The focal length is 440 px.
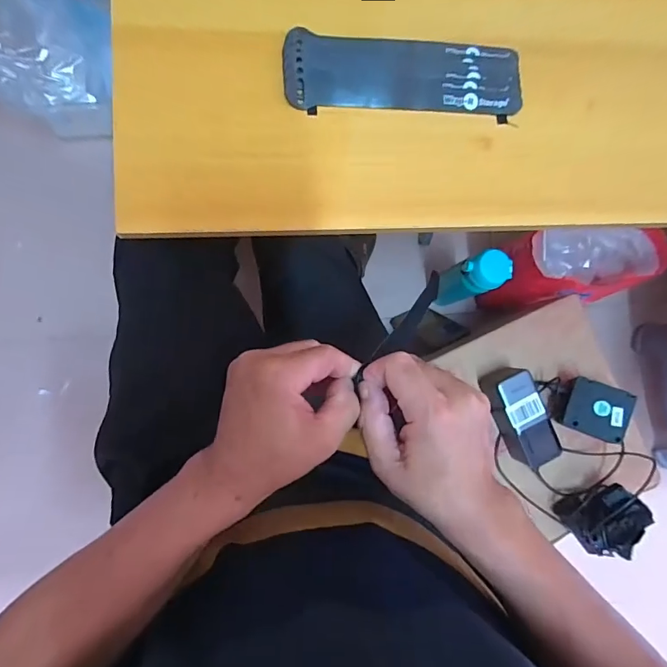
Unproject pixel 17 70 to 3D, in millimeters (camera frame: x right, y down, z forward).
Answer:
(-496, -413, 691)

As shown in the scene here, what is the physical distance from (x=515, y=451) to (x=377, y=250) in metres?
0.45

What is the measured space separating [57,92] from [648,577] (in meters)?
1.80

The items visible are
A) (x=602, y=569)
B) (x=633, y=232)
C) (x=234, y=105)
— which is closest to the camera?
(x=234, y=105)

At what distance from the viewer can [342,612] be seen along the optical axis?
0.798 ft

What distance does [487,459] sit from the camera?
295 millimetres

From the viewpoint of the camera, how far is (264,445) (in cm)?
27.6

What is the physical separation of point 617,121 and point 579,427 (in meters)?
0.38

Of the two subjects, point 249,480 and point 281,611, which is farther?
point 249,480

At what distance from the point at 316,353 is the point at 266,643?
16.6cm

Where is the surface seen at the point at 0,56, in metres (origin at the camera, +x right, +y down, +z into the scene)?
(-0.511, -0.425, 0.675)

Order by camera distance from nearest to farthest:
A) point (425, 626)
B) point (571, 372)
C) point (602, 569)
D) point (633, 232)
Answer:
point (425, 626) < point (571, 372) < point (633, 232) < point (602, 569)

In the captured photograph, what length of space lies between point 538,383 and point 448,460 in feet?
1.44

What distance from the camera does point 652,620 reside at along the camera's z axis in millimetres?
1241

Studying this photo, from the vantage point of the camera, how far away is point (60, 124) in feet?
2.48

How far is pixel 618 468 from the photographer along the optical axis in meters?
0.64

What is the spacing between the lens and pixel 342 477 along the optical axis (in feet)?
1.25

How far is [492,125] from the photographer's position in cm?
37.9

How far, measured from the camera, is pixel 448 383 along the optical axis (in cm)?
28.9

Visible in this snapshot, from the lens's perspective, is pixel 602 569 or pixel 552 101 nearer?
pixel 552 101

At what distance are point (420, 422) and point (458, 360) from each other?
1.280ft

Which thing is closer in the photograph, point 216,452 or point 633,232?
point 216,452

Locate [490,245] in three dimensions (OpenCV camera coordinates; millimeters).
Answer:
(324, -182, 908)
